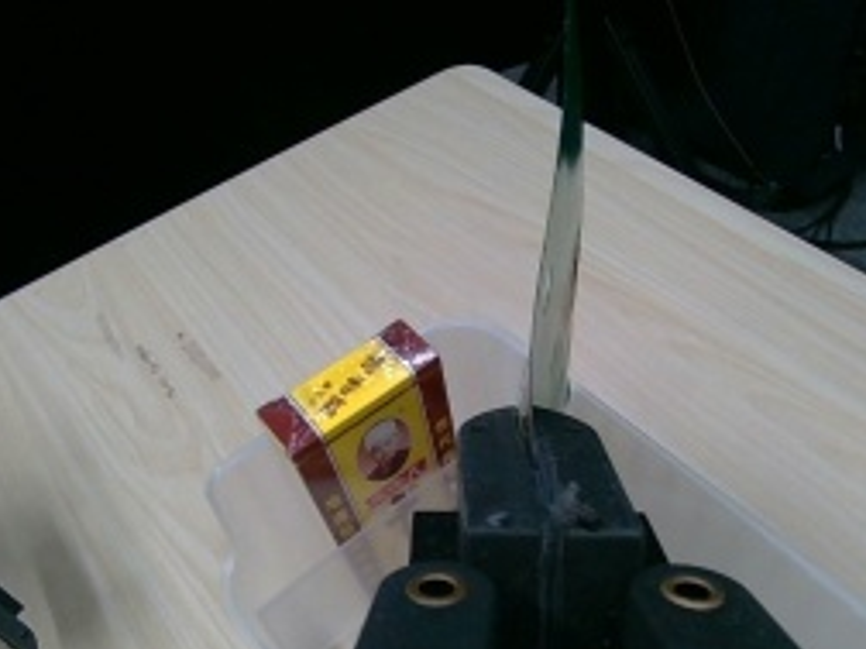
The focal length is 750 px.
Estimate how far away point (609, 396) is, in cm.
38.3
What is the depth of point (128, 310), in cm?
46.8
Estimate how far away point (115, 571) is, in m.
0.36
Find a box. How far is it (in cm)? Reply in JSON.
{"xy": [362, 430], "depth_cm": 24.4}
